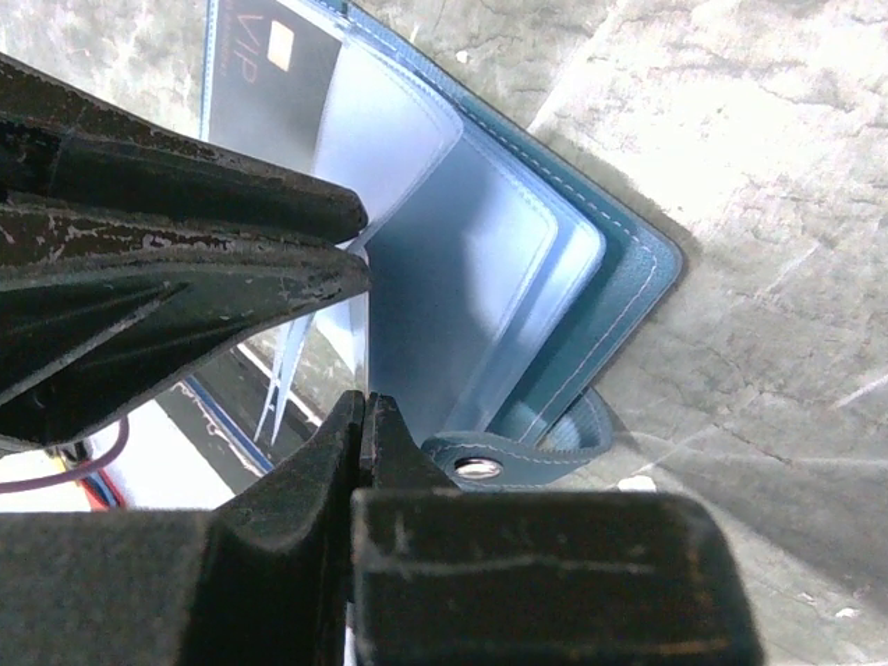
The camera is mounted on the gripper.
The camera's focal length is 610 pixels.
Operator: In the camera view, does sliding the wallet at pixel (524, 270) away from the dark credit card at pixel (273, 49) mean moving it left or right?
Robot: Right
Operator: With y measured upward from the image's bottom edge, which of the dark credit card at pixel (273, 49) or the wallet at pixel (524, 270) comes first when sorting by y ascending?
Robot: The wallet
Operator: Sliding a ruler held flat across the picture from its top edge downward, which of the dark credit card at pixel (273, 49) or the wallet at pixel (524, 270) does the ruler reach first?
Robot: The dark credit card
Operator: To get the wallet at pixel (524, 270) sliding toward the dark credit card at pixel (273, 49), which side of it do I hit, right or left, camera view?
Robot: Right
